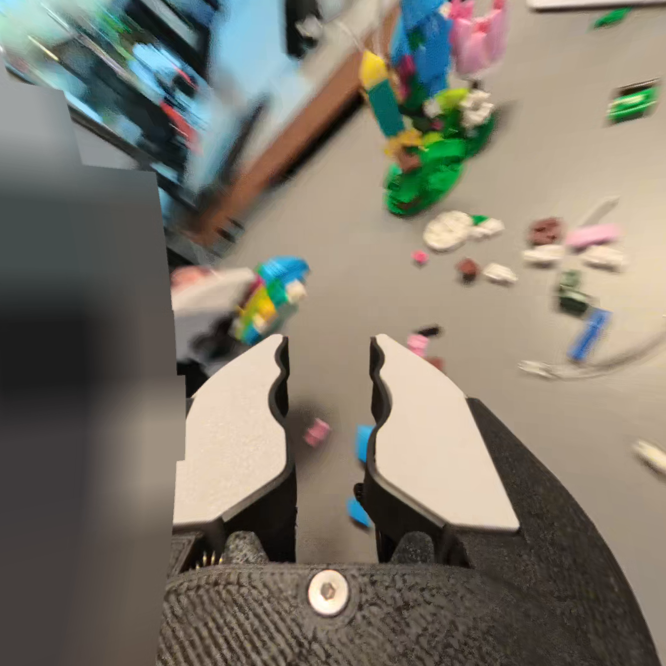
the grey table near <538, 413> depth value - 0.147 metres
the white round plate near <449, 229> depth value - 0.226 metres
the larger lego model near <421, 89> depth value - 0.206 metres
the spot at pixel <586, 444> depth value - 0.132 metres
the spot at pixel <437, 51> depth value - 0.188 metres
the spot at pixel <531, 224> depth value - 0.195 metres
